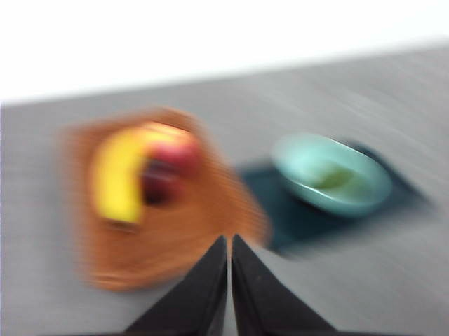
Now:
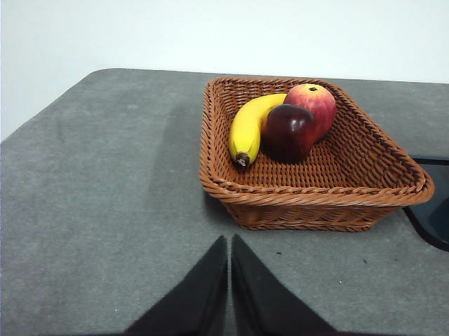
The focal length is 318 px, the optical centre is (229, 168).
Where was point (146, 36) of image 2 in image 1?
out of view
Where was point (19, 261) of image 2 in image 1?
out of view
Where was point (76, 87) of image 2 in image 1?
out of view
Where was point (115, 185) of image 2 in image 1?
out of view
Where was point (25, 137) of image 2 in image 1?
out of view
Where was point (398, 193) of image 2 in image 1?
hidden
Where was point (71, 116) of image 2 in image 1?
out of view
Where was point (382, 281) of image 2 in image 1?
hidden
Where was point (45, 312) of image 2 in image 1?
out of view
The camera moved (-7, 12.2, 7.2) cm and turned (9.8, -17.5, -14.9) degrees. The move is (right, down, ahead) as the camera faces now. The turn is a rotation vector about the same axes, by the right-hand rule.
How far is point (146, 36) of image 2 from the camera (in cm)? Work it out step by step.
In image 1: out of view, so can't triangulate
Estimated depth ≈ 67.4 cm
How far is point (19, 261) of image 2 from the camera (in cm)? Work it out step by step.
In image 1: out of view, so can't triangulate
Estimated depth ≈ 25.8 cm
